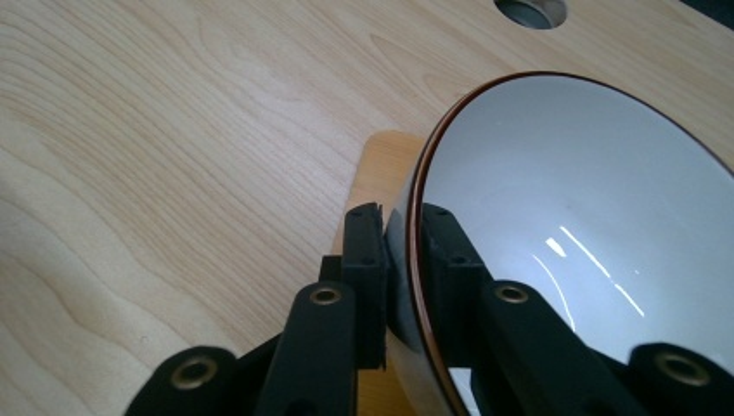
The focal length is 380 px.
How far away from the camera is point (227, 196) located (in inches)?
6.21

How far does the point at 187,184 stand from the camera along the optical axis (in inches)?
6.22

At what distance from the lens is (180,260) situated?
145 millimetres

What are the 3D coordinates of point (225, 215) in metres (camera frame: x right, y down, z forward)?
(-0.058, 0.003, 0.154)

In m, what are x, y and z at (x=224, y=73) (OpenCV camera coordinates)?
(-0.070, -0.066, 0.185)

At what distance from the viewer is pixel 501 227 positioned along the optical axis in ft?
0.48

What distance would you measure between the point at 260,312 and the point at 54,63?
0.513 ft

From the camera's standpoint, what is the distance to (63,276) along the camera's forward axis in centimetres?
13.8

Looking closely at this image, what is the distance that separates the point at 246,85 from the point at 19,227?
0.11 metres

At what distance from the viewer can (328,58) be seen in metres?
0.20

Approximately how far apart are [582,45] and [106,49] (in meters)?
0.26

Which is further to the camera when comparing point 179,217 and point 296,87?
point 296,87

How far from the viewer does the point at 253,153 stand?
168 mm

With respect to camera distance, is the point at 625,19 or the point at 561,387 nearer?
the point at 561,387

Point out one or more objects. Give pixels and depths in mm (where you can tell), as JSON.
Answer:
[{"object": "wooden coaster", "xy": [381, 170], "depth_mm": 168}, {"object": "small bowl", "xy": [561, 215]}]

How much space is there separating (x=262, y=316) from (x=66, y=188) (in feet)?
0.32

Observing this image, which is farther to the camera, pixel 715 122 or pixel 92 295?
pixel 715 122

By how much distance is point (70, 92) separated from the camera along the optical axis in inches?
6.71
